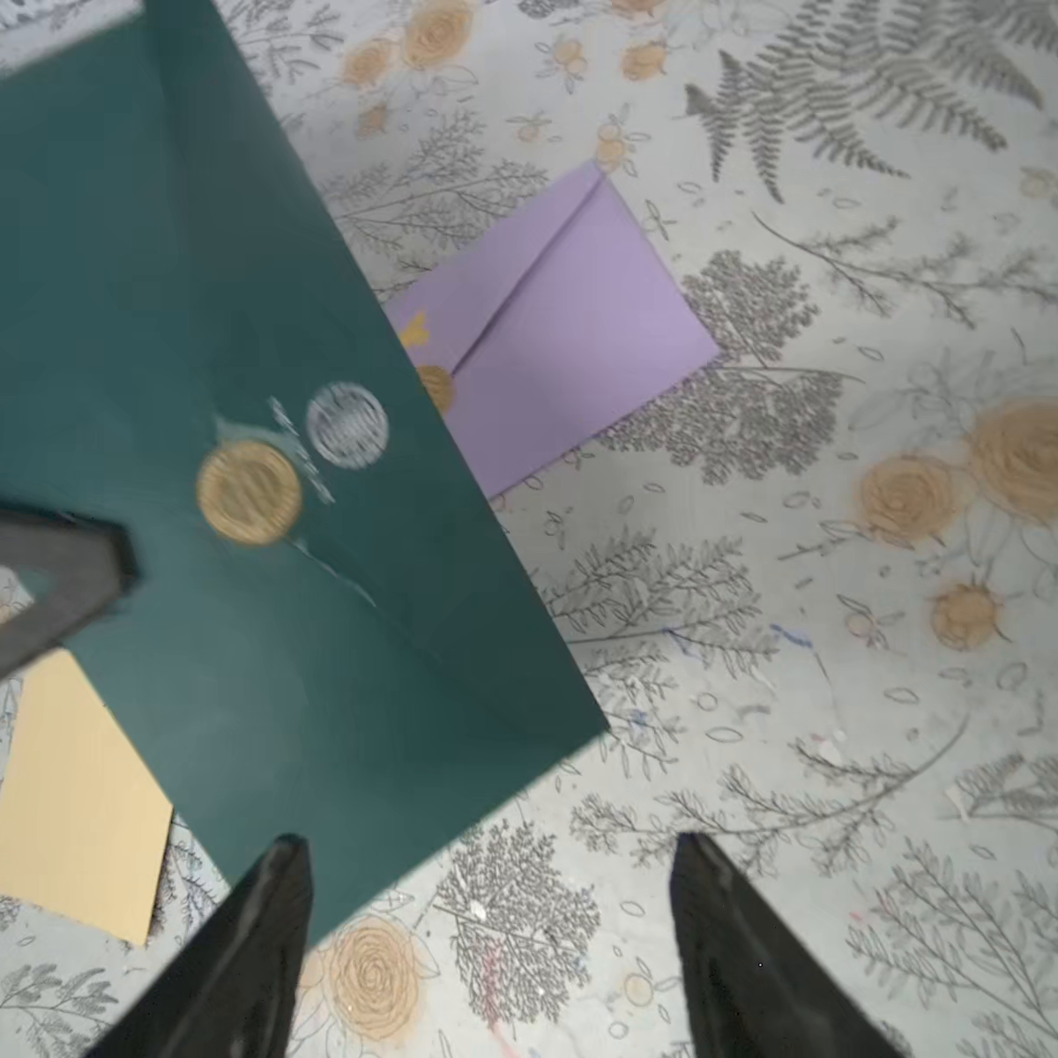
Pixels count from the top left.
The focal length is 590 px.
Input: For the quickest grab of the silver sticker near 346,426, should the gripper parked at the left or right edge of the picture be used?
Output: left
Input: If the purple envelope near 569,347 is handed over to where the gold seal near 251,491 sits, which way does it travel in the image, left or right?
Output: left
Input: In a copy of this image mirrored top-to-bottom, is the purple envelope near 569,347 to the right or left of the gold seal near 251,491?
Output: right
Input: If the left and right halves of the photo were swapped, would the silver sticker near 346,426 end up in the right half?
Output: yes
